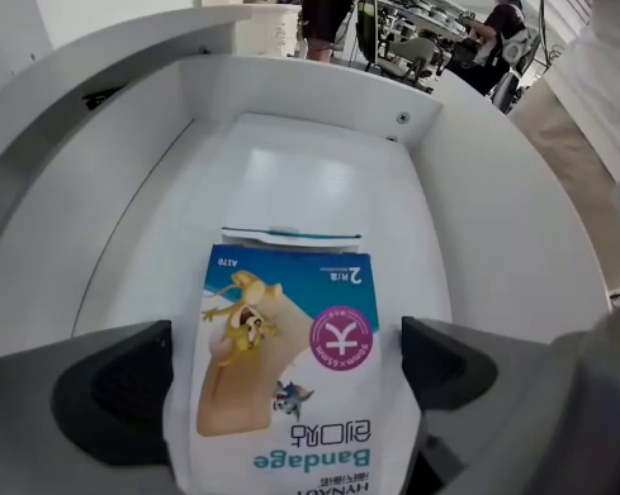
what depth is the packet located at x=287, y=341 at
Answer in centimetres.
The depth is 8.4 centimetres.
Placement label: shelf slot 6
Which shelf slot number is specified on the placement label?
Slot 6
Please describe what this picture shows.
A gripper with dark fingertips is positioned around a blue and white box printed with cartoon characters, inside a white compartment, with people and equipment in the background.
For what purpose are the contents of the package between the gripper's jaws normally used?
Covering minor wounds
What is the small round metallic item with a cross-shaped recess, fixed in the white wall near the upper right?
A screw
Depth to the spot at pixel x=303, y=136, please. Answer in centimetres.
Close to 17.7 centimetres.
